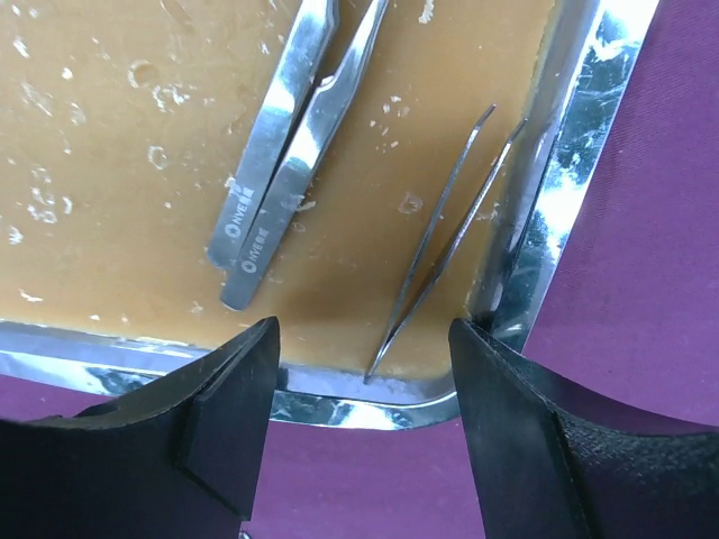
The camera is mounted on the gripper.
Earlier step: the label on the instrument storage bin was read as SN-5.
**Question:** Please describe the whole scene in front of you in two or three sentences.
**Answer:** A shiny metal tray with a tan, flecked bottom sits on a purple surface. Inside it are a wide pair of silver tweezers with printed lettering and a thin, V-shaped metal tool. My two dark gripper fingers reach in from the bottom of the view.

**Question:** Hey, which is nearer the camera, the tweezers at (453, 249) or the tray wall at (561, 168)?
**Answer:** The tray wall.

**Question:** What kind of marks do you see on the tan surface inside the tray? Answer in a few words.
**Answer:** Scattered pale flecks and small rings

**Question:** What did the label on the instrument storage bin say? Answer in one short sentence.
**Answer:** The label said SN-5.

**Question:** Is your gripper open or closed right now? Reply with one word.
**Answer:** Open

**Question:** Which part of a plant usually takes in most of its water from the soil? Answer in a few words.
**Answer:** The roots

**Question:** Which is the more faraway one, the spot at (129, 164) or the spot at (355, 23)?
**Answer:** The spot at (129, 164).

